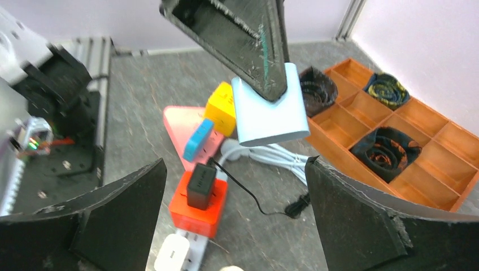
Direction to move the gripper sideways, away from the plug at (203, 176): right.
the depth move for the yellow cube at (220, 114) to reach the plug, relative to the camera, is closer
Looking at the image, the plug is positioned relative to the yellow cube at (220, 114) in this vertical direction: down.
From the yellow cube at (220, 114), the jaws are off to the right as seen in the photo.
